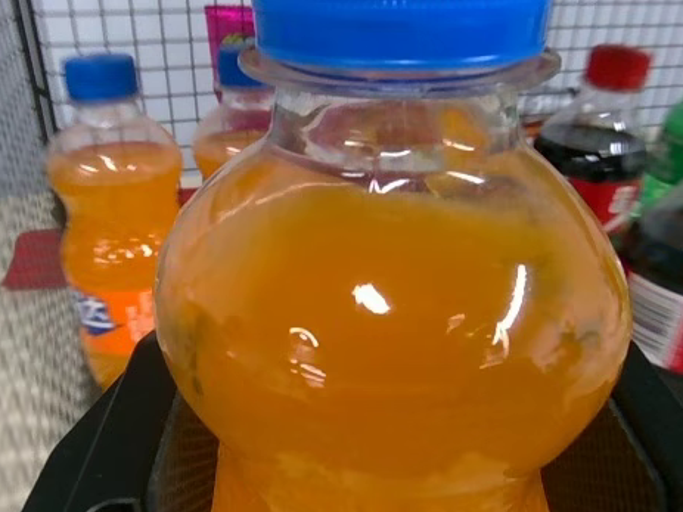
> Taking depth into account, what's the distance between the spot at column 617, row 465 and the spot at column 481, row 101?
Roughly 0.044 m.
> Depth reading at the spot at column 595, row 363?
Roughly 0.063 m.
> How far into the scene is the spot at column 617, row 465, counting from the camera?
Roughly 0.067 m.
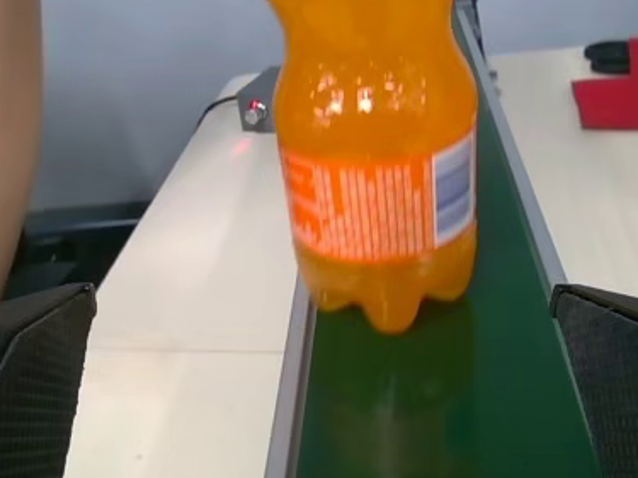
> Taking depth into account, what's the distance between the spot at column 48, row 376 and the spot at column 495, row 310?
Roughly 0.170 m.
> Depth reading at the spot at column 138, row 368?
Roughly 0.352 m.
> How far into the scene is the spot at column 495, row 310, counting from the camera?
Roughly 0.224 m.
